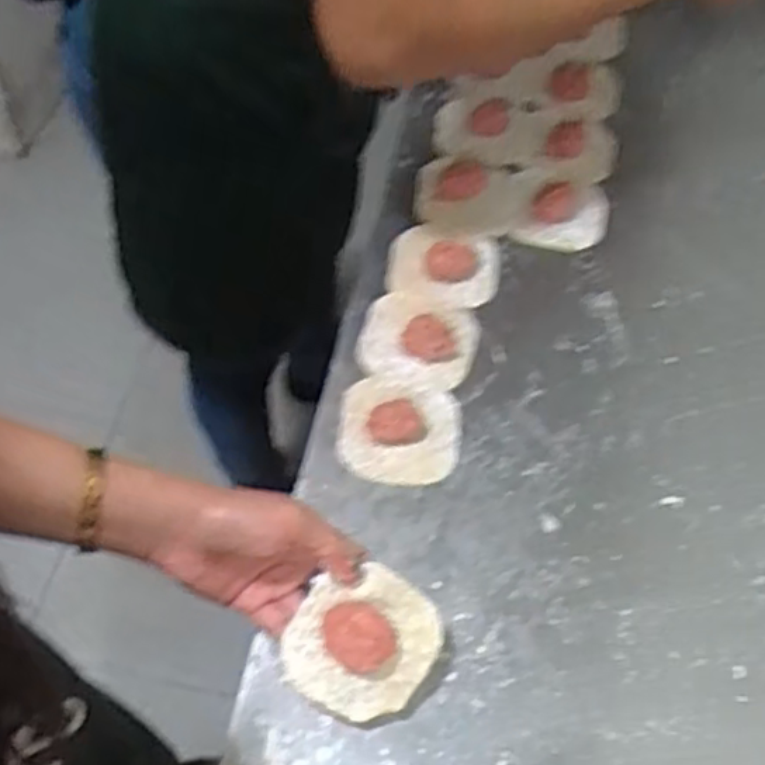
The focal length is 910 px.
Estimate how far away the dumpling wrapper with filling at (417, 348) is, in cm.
66.2
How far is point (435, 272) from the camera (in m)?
0.699
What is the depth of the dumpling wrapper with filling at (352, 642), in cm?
50.4
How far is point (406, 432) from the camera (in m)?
0.608
